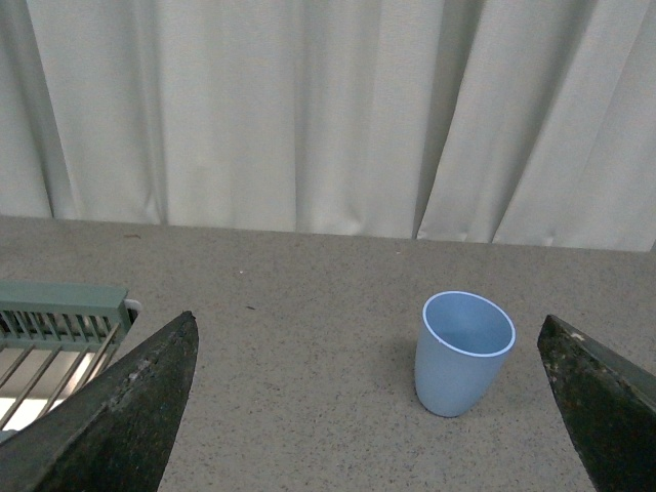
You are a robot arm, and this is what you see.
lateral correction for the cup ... right
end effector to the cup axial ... 6.4 in
